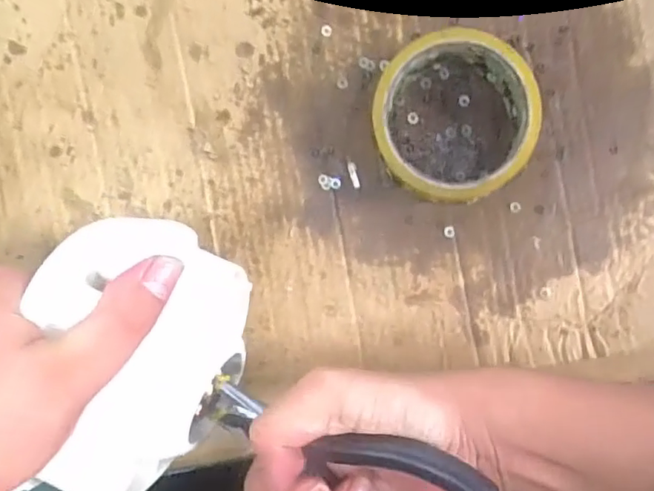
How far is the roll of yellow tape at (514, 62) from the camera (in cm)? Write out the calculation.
Opposite edges: (456, 27), (456, 201)
Real size: about 10.2 cm
Apparent size = 201 - 27 = 174 px
Focal length: about 550 px
Depth = focal length * real size / apparent size = 550 * 10.2 / 174 = 32.2 cm
